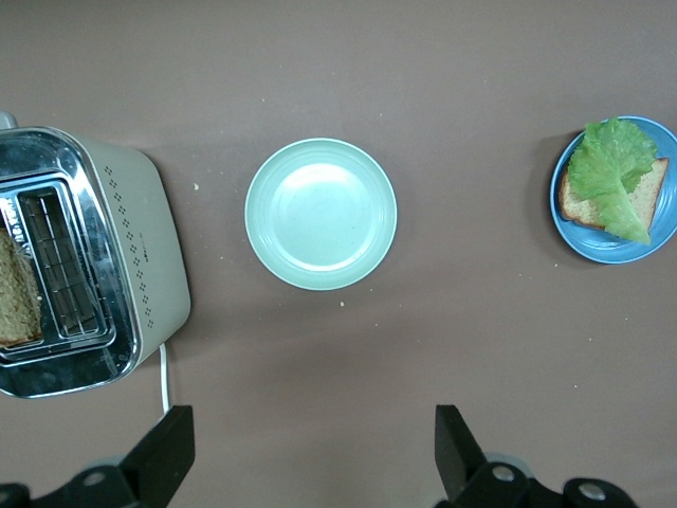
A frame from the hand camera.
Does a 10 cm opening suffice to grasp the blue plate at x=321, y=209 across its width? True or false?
false

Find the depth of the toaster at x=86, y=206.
36.7 cm or so.

